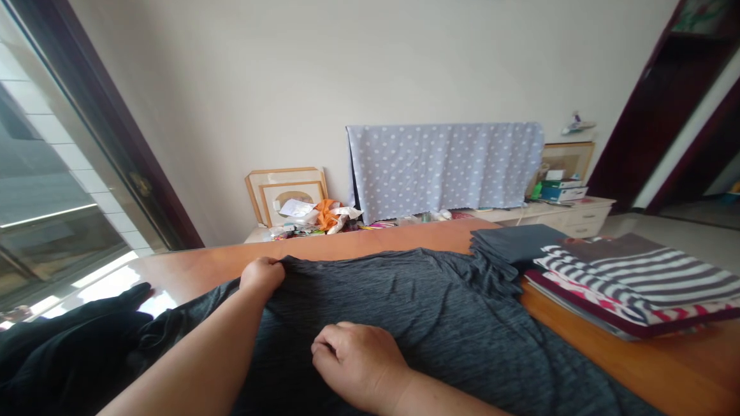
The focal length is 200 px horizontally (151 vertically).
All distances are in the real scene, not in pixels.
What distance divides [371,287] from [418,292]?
9.5 centimetres

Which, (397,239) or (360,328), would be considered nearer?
(360,328)

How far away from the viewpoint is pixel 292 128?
1.212 m

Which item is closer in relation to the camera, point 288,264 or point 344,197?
point 288,264

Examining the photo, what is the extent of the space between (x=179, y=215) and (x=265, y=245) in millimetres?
858

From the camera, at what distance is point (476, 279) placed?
438 mm

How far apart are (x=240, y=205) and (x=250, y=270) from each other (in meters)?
1.139

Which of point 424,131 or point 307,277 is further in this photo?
point 424,131

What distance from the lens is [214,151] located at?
1166 millimetres

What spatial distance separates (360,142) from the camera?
3.546 ft

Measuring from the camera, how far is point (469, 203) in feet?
4.957

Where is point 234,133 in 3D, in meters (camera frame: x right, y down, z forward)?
(-0.792, -0.577, 1.175)

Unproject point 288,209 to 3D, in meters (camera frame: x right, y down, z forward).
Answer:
(-0.534, 0.017, 1.309)

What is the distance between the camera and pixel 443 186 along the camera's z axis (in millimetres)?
1406

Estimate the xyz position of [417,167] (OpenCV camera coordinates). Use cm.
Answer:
(28.9, -32.9, 127.3)

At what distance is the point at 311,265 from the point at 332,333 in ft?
0.809

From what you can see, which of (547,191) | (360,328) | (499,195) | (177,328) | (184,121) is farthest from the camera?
(547,191)

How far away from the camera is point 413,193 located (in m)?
1.354

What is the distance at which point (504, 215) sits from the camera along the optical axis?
1.483m

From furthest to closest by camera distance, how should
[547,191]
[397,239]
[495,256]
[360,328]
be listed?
[547,191] → [397,239] → [495,256] → [360,328]

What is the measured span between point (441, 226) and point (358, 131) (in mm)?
754

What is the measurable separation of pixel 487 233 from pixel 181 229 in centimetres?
146.6

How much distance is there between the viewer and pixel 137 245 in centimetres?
109.3
